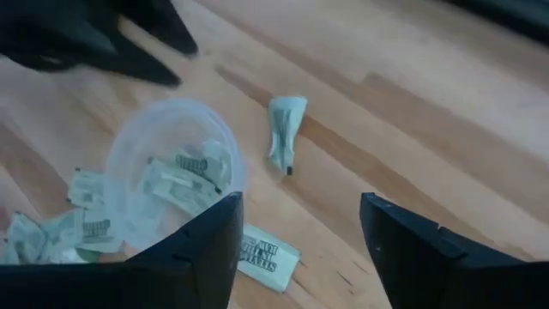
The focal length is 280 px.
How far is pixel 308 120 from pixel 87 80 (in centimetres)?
24.6

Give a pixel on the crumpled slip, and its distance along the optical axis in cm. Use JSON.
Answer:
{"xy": [283, 129], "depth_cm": 22.2}

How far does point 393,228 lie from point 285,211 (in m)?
0.138

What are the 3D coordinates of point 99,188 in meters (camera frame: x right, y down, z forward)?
(-0.170, 0.032, 0.266)

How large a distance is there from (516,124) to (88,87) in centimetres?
37.9

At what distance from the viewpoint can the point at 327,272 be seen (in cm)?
19.9

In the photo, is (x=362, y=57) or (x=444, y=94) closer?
(x=444, y=94)

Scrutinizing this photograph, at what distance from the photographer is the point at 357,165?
0.675ft

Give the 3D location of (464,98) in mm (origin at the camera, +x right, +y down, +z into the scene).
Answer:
(131, -40, 193)

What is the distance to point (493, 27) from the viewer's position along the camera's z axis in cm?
19.5

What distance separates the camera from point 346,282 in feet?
0.639

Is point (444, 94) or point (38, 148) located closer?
point (444, 94)

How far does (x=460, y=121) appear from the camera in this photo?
191mm

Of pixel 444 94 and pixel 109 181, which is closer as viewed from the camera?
pixel 444 94

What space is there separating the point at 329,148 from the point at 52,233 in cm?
28.0

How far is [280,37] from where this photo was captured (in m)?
0.241

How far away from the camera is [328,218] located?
0.673 ft

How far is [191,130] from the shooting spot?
0.247m
